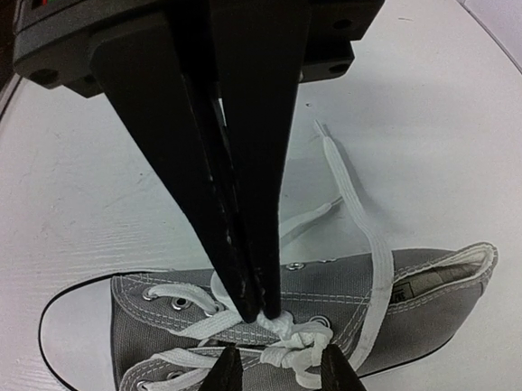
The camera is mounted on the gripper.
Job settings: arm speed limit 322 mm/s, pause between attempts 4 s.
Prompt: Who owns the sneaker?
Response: The photo can't tell me that.

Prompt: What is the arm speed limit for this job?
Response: 322 mm/s

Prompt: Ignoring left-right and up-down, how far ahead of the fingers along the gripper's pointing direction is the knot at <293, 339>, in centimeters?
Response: about 2.1 centimeters

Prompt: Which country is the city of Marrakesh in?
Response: Morocco

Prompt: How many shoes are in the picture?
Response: There is one shoe.

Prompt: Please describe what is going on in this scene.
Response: A grey canvas sneaker with white laces lies on a white surface. A black gripper reaches down from the top with its fingers at the laces, and two more dark fingertips come in from the bottom edge.

